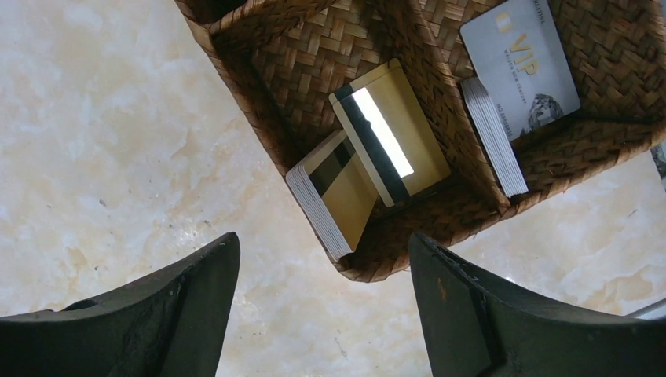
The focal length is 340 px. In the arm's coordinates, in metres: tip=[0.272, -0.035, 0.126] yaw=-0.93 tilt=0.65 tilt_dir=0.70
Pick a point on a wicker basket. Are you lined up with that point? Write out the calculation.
Wicker basket: pixel (290, 47)
Spot straight below the gripper: (327, 220)
Gap right in the picture ~ -0.030 m
Gap up in the picture ~ 0.097 m
Picture right, in the arm's axes = (cos(yaw), sin(yaw)) = (cos(-0.93), sin(-0.93)) = (0.598, -0.802)
Picture up, in the arm's axes = (-sin(yaw), cos(yaw)) = (0.802, 0.598)
Move = gap right * picture right + gap up * picture up = -0.030 * (0.598, -0.802) + 0.097 * (0.802, 0.598) = (0.060, 0.082) m
New position = tip + move = (0.272, -0.035) + (0.060, 0.082) = (0.332, 0.047) m
Distance to move = sqrt(0.060**2 + 0.082**2) = 0.102 m
Lined up (within 0.02 m)? 0.102 >= 0.02, so no
